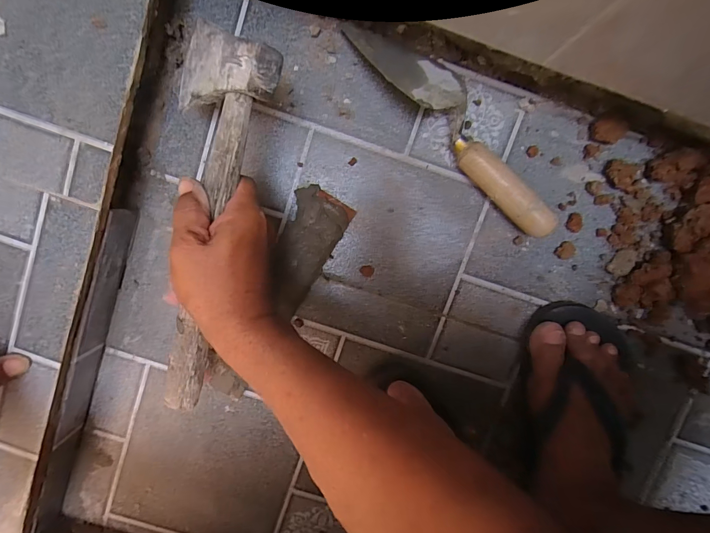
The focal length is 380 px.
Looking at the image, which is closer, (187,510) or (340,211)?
(340,211)

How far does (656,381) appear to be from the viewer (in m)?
0.42

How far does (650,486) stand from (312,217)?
509 mm

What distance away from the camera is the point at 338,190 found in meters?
0.40

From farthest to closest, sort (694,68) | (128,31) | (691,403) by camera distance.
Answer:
(691,403), (128,31), (694,68)

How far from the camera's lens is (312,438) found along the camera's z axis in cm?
25.1

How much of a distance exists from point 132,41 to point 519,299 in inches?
17.57

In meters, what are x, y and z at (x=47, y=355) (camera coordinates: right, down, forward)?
(-0.291, 0.084, 0.355)

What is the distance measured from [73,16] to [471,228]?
41.3cm

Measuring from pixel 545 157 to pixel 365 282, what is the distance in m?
0.23

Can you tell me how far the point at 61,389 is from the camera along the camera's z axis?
371 mm

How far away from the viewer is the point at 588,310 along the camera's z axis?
40.5 cm

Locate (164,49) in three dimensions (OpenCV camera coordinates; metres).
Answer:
(-0.190, -0.216, 0.374)

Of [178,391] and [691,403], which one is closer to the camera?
[178,391]

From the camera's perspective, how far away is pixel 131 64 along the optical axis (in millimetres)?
325

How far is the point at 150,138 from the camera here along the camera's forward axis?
391 millimetres

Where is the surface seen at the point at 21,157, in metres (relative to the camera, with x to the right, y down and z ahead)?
(-0.297, -0.097, 0.335)

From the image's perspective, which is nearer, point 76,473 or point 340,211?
point 340,211

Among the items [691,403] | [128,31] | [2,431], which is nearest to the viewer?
[128,31]

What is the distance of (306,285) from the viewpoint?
399 millimetres

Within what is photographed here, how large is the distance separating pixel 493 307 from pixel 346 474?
0.25 m

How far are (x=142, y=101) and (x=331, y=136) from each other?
19.2 centimetres

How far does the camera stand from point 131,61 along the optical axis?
0.33 m
